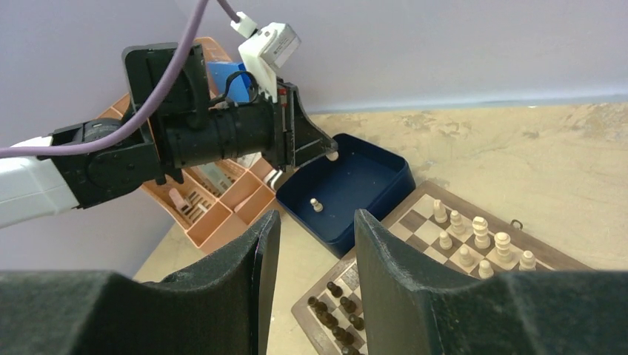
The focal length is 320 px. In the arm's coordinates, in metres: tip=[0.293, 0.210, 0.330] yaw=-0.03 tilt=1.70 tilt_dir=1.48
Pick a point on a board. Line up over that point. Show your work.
Board: pixel (411, 223)
Going straight down, the gripper lands: below the image
Error right in the image ≈ 0.012 m
Error up in the image ≈ 0.201 m
Image right, in the arm's axes = (cos(yaw), sin(yaw)) = (cos(-0.03), sin(-0.03)) = (1.000, -0.030)
Image up, in the arm's axes = (-sin(yaw), cos(yaw)) = (0.030, 1.000)
Move = error right * image right + error up * image up = 0.012 * (1.000, -0.030) + 0.201 * (0.030, 1.000) = (0.018, 0.201) m
Target = tip + move = (0.293, 0.210) + (0.018, 0.201) = (0.311, 0.411) m
Length of the move = sqrt(0.018^2 + 0.201^2) = 0.202 m
Lined up to begin with (within 0.02 m)? 0.202 >= 0.02, so no
